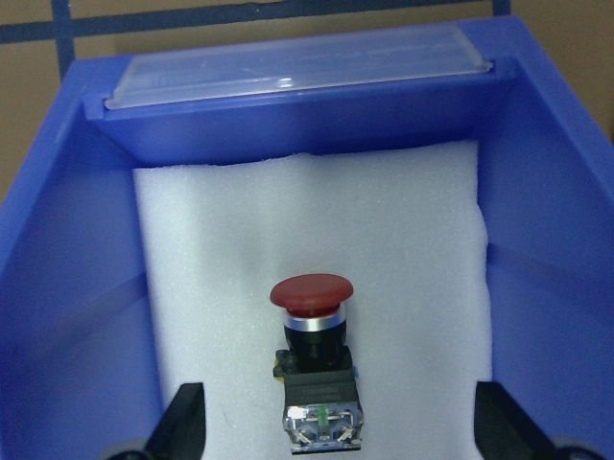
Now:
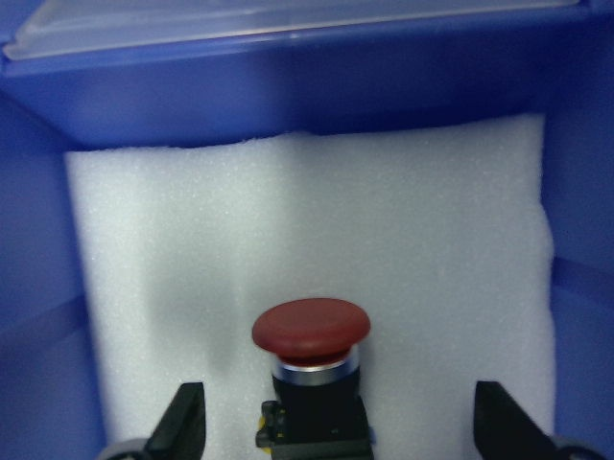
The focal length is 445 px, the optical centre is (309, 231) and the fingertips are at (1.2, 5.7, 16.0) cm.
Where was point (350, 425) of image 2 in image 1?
[341, 359]
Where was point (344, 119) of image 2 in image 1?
[335, 144]
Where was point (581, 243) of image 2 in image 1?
[506, 234]
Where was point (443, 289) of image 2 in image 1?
[408, 267]
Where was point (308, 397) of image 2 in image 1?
[310, 339]
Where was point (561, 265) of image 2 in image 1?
[493, 250]
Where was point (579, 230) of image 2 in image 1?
[504, 224]
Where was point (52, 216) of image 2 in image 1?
[125, 215]
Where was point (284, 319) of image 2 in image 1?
[292, 287]
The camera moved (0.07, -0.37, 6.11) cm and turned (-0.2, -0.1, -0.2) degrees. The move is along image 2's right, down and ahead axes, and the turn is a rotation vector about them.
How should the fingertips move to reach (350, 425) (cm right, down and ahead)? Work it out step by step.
In image 1: (341, 359)
Lens distortion: small
Corrected for the turn = (341, 359) rotated by (0.2, 0.1, 0.2) degrees = (341, 357)
Shift in y = 357 - 425 = -68 px
Pixels from centre = 357 - 231 = 126 px
Depth = (focal length × move down - pixels from centre × move ahead) / shift = (445 × (-0.37) - 126 × 6.11) / (-68) = (-164.65 - 769.86) / (-68) = -934.51 / (-68) = 13.7 cm
Right of the camera = (x - centre x) × depth / focal length = (350 - 309) × 13.7 / 445 = 1.3 cm
Down from the camera = (y - centre y) × depth / focal length = (425 - 231) × 13.7 / 445 = 6.0 cm
From the fingertips = (right, down, depth) - fingertips = (1.3, 6.0, 13.7) - (1.2, 5.7, 16.0) = (0.1, 0.3, -2.3) cm
Between the fingers? yes
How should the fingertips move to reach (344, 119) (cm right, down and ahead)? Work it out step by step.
In image 1: (335, 144)
Lens distortion: small
Corrected for the turn = (335, 144) rotated by (0.2, 0.1, 0.2) degrees = (336, 142)
Shift in y = 142 - 119 = 23 px
Pixels from centre = 142 - 231 = -89 px
Depth = (focal length × move down - pixels from centre × move ahead) / shift = (445 × (-0.37) - (-89) × 6.11) / 23 = (-164.65 - (-543.79)) / 23 = 379.14 / 23 = 16.5 cm
Right of the camera = (x - centre x) × depth / focal length = (344 - 309) × 16.5 / 445 = 1.3 cm
Down from the camera = (y - centre y) × depth / focal length = (119 - 231) × 16.5 / 445 = -4.2 cm
From the fingertips = (right, down, depth) - fingertips = (1.3, -4.2, 16.5) - (1.2, 5.7, 16.0) = (0.1, -9.9, 0.5) cm
Between the fingers? no
